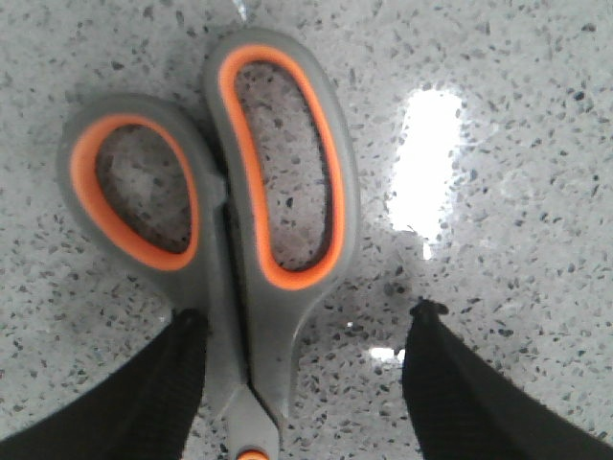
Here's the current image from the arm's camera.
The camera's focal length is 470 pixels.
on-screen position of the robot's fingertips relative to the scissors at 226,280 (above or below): below
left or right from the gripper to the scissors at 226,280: left
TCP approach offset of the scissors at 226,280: 0.6 inches
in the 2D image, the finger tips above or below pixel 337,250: below
